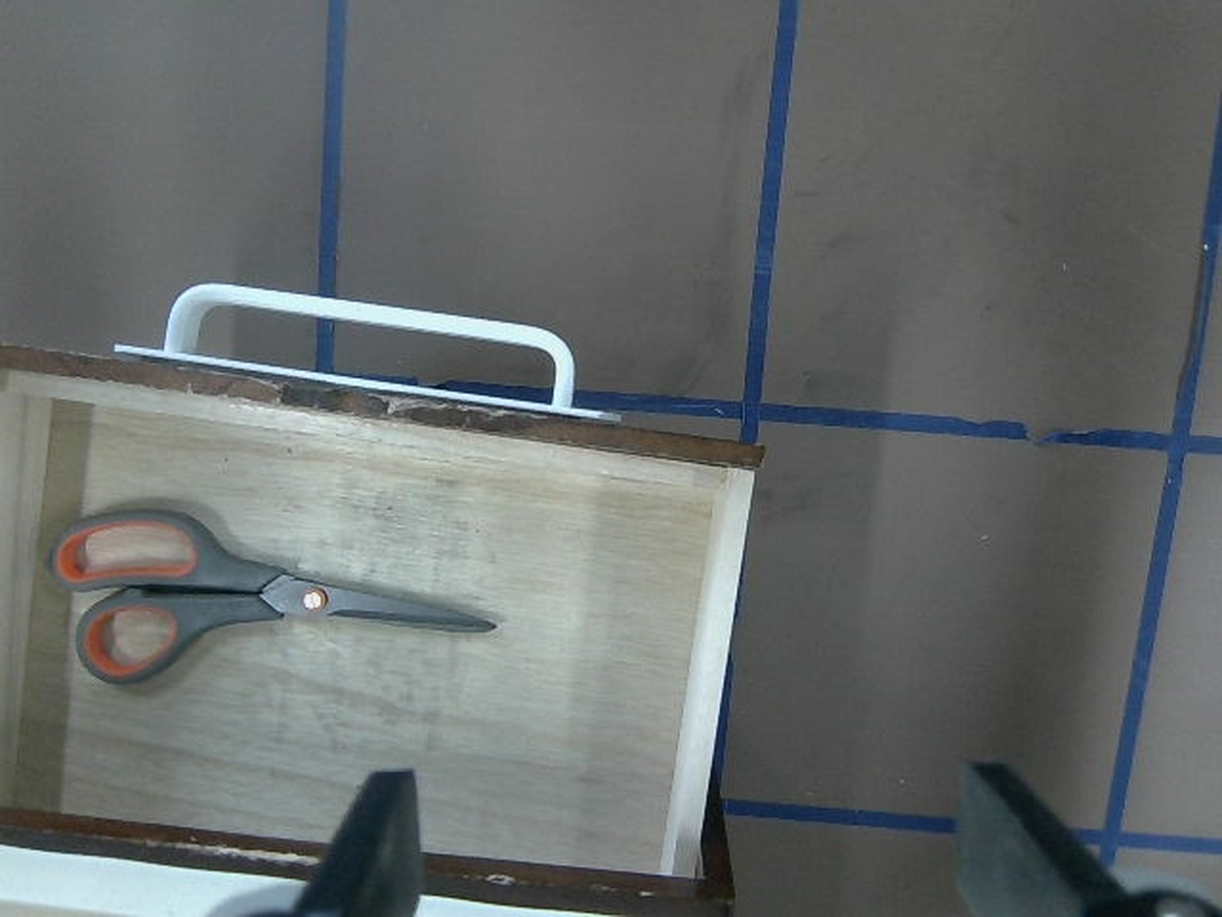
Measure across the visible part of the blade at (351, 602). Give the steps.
Physical size ≈ 8.9 cm
Edge pixels: (262, 593), (467, 614)
Apparent size = √((467 − 262)² + (614 − 593)²) = 206 px
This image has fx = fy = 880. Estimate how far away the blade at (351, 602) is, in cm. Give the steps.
Distance = focal length × physical size / apparent size = 880 × 8.9 / 206 = 38.0 cm
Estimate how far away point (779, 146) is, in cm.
47.7
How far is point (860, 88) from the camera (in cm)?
47.1
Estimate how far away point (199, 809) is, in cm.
40.1
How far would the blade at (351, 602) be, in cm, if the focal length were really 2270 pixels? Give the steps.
Distance = focal length × physical size / apparent size = 2270 × 8.9 / 206 = 98.1 cm
